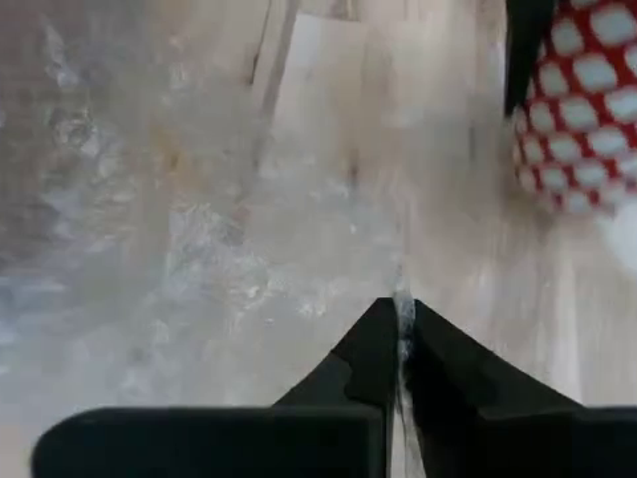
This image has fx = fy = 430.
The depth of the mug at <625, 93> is 159 millimeters.
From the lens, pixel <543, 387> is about 60 millimeters away.
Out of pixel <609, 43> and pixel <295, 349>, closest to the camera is pixel <609, 43>.
